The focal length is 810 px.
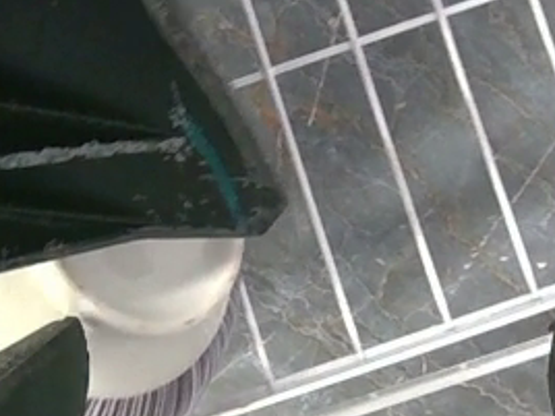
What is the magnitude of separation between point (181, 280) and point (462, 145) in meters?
0.142

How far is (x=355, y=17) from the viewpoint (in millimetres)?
279

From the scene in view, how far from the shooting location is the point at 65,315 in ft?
0.490

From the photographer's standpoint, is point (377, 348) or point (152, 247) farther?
point (377, 348)

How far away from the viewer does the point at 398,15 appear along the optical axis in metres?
0.278

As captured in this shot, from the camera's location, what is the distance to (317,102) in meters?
0.277

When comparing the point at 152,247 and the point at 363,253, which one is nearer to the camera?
the point at 152,247

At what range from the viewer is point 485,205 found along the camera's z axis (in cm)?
26.9

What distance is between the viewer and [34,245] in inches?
5.17

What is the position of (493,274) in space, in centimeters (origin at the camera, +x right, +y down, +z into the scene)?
(7.3, 2.2, 26.7)

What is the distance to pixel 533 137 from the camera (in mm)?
270

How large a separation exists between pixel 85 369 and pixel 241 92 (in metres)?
0.149

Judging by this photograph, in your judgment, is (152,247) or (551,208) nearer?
(152,247)

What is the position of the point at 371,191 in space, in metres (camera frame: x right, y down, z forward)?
(0.032, -0.005, 0.273)

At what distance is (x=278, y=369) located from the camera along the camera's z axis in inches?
10.63

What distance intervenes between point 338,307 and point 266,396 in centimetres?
3.9

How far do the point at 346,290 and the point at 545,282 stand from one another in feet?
0.219

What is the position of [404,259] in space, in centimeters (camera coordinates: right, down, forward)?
(4.3, 1.8, 27.0)

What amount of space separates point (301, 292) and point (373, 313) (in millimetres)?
25

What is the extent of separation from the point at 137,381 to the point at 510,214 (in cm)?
15.1

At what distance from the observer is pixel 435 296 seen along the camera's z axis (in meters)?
0.267
